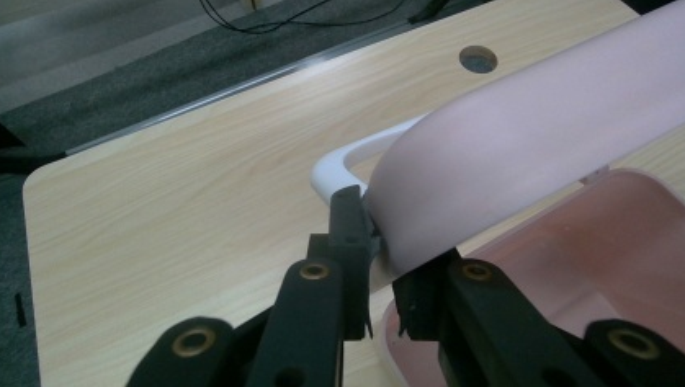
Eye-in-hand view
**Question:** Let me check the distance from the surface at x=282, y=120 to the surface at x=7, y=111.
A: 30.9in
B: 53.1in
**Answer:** B: 53.1in

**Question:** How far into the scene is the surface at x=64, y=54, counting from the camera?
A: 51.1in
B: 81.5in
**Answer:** A: 51.1in

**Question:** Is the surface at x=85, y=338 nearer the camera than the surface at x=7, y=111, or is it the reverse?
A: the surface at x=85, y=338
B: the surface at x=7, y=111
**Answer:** A: the surface at x=85, y=338

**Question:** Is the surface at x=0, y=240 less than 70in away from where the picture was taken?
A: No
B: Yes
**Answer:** B: Yes

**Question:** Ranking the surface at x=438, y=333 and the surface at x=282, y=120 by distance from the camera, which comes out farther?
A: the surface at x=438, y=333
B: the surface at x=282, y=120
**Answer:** B: the surface at x=282, y=120

